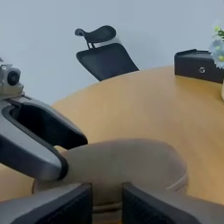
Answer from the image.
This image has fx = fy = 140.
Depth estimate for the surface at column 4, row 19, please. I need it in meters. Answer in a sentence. The surface at column 4, row 19 sits 1.179 metres from the camera.
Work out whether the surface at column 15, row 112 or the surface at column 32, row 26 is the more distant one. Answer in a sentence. In terms of distance to the camera, between the surface at column 15, row 112 and the surface at column 32, row 26 the larger belongs to the surface at column 32, row 26.
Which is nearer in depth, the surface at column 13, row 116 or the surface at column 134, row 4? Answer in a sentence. Of the surface at column 13, row 116 and the surface at column 134, row 4, the camera is closer to the surface at column 13, row 116.
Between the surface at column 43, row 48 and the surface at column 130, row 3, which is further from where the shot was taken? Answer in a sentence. Between the surface at column 130, row 3 and the surface at column 43, row 48, the one lying at greater depth is the surface at column 43, row 48.
